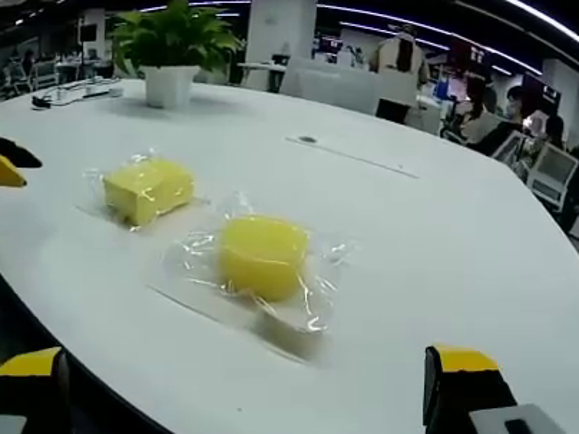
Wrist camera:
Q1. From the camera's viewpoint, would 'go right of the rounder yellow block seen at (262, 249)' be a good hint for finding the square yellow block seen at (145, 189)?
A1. no

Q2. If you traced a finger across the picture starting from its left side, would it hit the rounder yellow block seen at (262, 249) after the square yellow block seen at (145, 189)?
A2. yes

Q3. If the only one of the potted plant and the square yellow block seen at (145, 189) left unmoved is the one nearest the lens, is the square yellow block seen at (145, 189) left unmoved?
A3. yes

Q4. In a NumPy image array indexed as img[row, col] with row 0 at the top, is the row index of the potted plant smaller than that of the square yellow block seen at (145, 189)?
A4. yes

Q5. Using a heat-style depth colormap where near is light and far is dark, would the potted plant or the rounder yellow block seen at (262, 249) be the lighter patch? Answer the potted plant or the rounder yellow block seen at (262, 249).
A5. the rounder yellow block

